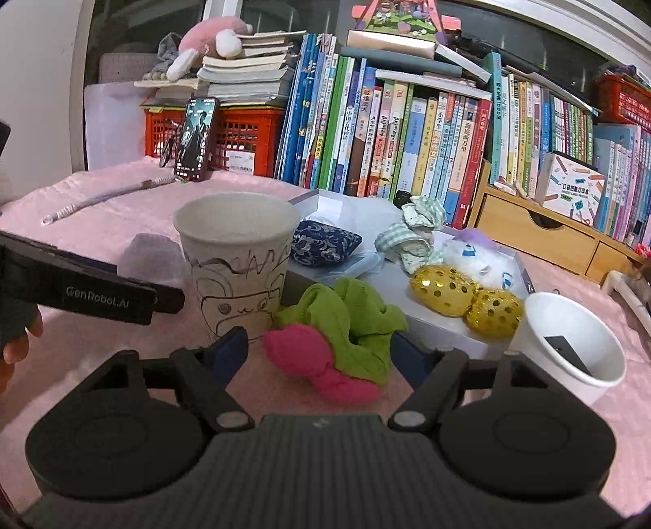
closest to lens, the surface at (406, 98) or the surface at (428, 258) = surface at (428, 258)
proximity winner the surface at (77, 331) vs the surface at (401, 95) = surface at (77, 331)
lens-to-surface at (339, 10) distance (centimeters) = 61.9
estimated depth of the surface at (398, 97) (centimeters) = 45.5
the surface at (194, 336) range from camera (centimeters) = 19.8
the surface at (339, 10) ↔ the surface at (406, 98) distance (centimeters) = 44.5
